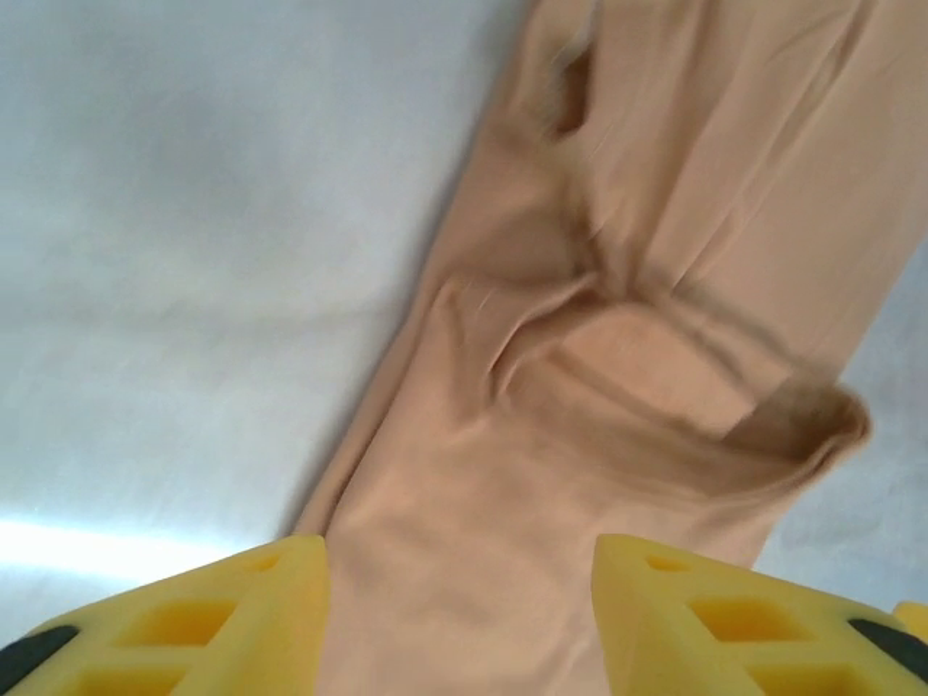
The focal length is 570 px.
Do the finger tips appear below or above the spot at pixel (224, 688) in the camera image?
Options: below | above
above
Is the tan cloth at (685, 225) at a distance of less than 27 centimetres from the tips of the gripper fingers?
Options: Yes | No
Yes
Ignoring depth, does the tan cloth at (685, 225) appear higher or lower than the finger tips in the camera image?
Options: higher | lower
higher
